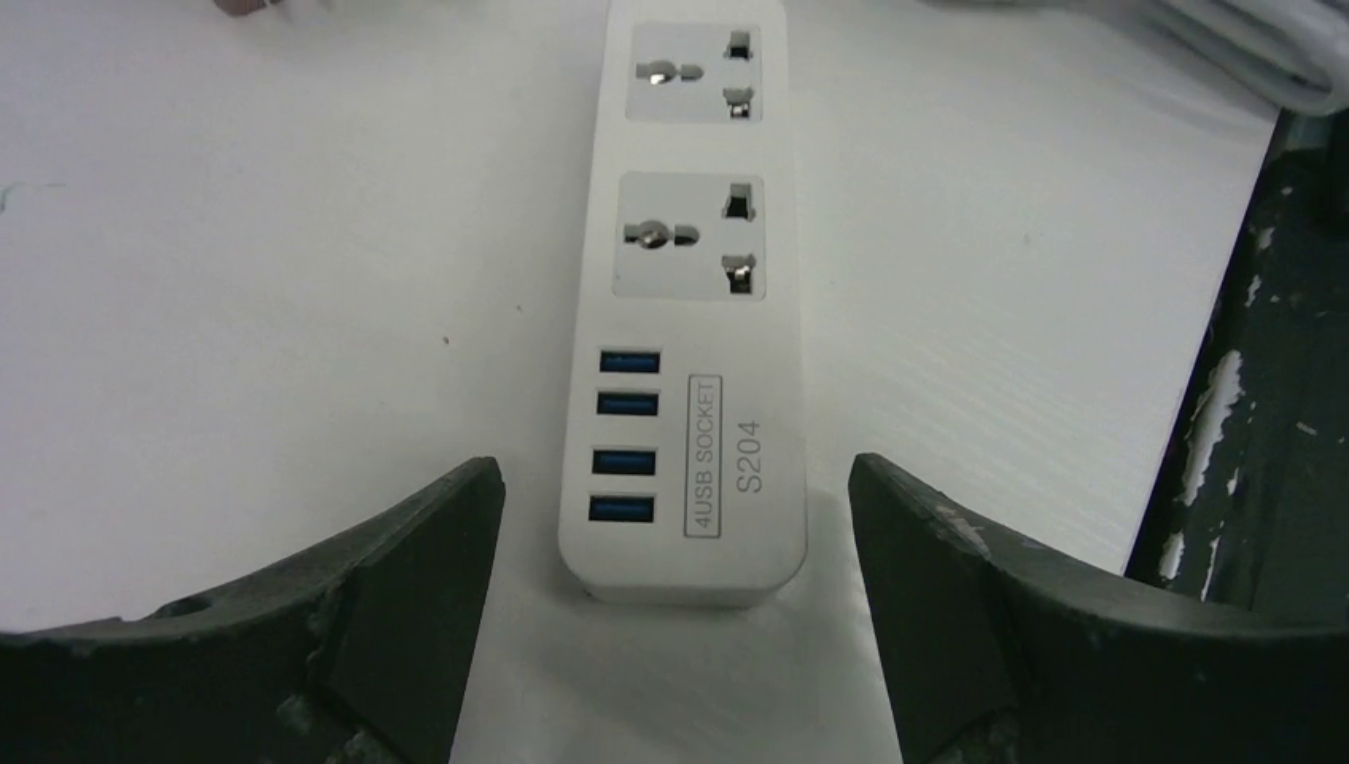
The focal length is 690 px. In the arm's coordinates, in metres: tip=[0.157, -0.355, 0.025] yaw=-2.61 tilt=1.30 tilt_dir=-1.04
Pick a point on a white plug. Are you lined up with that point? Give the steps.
White plug: pixel (681, 524)
Spot straight below the gripper: (676, 470)
Error right in the image ~ 0.001 m
Error up in the image ~ -0.014 m
Image right, in the arm's axes = (cos(yaw), sin(yaw)) = (cos(-2.61), sin(-2.61)) = (-0.862, -0.507)
Image up, in the arm's axes = (-sin(yaw), cos(yaw)) = (0.507, -0.862)
Move = error right * image right + error up * image up = 0.001 * (-0.862, -0.507) + (-0.014) * (0.507, -0.862) = (-0.008, 0.012) m
New position = tip + move = (0.157, -0.355) + (-0.008, 0.012) = (0.149, -0.343) m
Length of the move = sqrt((-0.008)**2 + 0.012**2) = 0.014 m
Lined up (within 0.02 m)? 0.014 < 0.02, so yes
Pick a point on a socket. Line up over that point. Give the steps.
Socket: pixel (695, 83)
Spot straight below the gripper: (676, 470)
Error right in the image ~ 0.006 m
Error up in the image ~ 0.099 m
Image right, in the arm's axes = (cos(yaw), sin(yaw)) = (cos(-2.61), sin(-2.61)) = (-0.862, -0.507)
Image up, in the arm's axes = (-sin(yaw), cos(yaw)) = (0.507, -0.862)
Move = error right * image right + error up * image up = 0.006 * (-0.862, -0.507) + 0.099 * (0.507, -0.862) = (0.045, -0.088) m
New position = tip + move = (0.157, -0.355) + (0.045, -0.088) = (0.202, -0.443) m
Length of the move = sqrt(0.045**2 + (-0.088)**2) = 0.099 m
Already lined up (within 0.02 m)? 0.099 >= 0.02, so no
